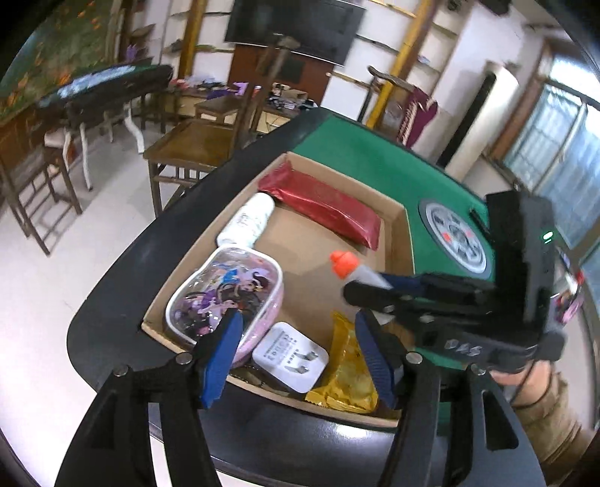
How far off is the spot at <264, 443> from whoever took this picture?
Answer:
~5 in
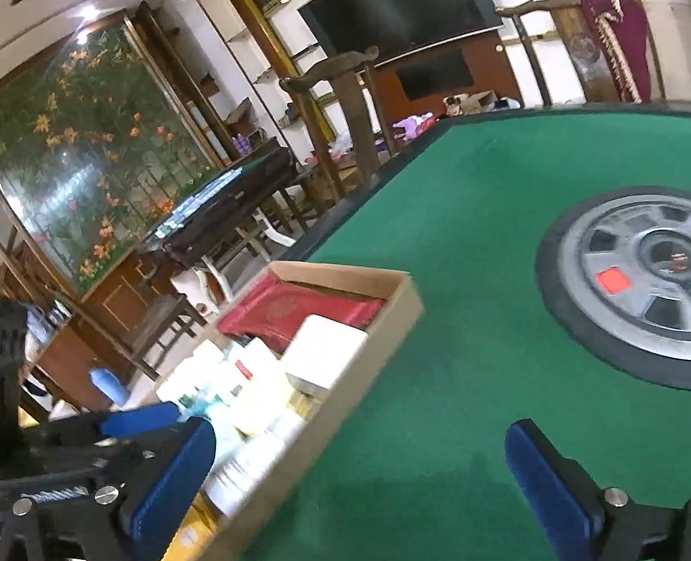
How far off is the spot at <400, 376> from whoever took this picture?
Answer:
~9 in
